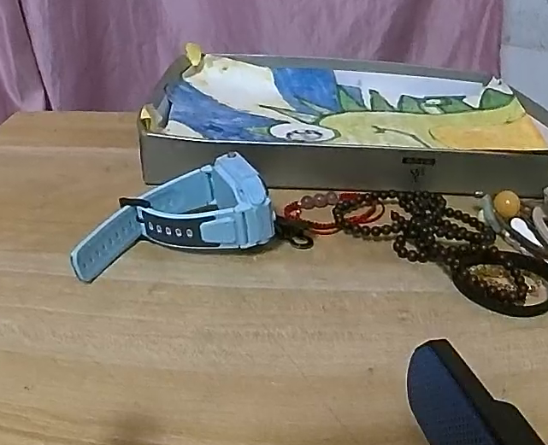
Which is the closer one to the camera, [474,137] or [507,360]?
[507,360]

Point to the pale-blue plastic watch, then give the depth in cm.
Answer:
(179,217), 26.3 cm

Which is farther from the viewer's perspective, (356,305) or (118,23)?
(118,23)

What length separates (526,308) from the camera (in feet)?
0.80

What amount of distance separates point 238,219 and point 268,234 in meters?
0.02

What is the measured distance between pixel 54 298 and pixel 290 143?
17.1 centimetres

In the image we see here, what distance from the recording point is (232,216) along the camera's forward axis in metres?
0.26

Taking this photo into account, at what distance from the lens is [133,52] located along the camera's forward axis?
0.96 m

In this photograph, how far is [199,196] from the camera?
0.977 feet

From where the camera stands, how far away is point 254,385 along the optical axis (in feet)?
0.66

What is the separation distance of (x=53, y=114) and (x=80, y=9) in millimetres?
502

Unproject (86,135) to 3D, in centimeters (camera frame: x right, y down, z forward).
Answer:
(-15.6, -7.3, 41.7)

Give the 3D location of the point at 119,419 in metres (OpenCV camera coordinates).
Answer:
(-0.055, 0.074, 0.180)

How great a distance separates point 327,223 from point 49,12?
2.418 feet

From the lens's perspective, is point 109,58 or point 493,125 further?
point 109,58

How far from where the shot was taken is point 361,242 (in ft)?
0.99

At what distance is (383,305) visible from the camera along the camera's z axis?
0.825 ft

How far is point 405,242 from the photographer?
29.7cm
